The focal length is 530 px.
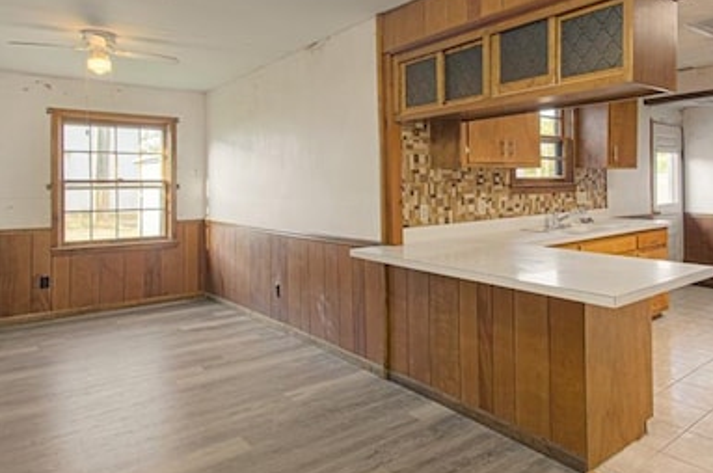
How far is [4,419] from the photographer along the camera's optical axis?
3.54m

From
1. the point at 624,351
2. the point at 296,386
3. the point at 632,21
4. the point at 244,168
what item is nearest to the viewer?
the point at 632,21

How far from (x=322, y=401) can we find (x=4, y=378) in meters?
2.38

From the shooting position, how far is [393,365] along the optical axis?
3.70m

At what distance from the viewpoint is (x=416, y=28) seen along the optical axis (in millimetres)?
3241

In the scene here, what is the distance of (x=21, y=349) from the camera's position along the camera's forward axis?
5067 mm

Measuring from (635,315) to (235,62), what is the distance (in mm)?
4158

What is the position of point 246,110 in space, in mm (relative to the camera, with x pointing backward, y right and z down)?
(-5724, -1102, -1331)

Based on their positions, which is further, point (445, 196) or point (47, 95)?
point (47, 95)

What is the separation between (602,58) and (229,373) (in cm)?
324

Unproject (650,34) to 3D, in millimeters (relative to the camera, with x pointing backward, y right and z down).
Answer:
(-2070, 1280, -879)

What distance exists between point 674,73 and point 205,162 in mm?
5699

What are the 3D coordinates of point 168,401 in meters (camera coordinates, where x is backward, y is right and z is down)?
(-3.64, -1.12, 1.00)

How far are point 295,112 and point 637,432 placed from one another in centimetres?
360

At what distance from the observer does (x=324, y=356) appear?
4332 millimetres

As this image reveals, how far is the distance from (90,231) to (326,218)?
3294 mm

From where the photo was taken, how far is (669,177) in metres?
6.46

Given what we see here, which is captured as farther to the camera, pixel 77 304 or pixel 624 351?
pixel 77 304

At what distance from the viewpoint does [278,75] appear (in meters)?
5.03

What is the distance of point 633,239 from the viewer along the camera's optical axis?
4.42 m

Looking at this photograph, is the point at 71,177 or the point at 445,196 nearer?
the point at 445,196

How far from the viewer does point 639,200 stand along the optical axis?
580 centimetres

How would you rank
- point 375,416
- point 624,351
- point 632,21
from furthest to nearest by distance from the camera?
1. point 375,416
2. point 624,351
3. point 632,21
